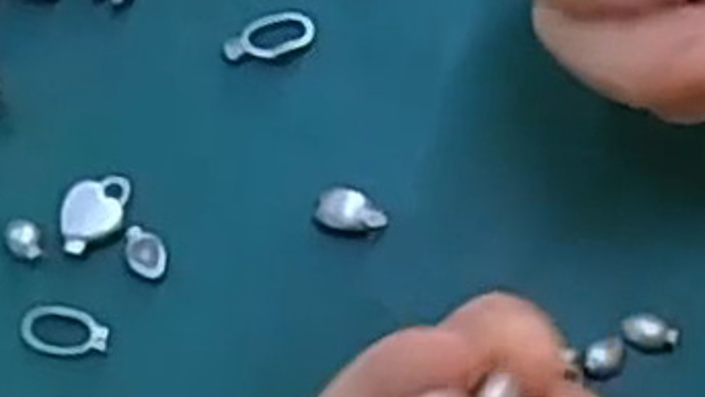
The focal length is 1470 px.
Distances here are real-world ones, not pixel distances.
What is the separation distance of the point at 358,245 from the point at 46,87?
0.253 ft

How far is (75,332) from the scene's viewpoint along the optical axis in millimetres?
306

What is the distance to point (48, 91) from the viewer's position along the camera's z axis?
0.323 meters

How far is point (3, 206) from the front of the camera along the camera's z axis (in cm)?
31.3

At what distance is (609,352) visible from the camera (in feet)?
0.995

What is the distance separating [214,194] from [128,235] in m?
0.020

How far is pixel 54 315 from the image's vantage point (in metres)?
0.307

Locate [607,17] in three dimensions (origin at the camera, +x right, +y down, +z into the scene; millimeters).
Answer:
(45, -32, 256)

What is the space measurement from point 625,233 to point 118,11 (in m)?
0.121

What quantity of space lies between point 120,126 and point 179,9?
0.030 metres

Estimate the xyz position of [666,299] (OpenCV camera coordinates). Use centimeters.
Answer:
(6.6, 2.1, 30.8)

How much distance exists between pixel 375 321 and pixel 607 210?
2.21 inches

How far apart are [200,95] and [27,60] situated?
3.9 centimetres

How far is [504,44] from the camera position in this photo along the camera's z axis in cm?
32.6

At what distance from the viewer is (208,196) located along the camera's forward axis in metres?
0.315

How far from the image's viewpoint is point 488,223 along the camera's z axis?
314mm

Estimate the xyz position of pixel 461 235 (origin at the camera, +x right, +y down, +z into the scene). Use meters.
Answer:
(0.023, 0.008, 0.313)

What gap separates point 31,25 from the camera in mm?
327
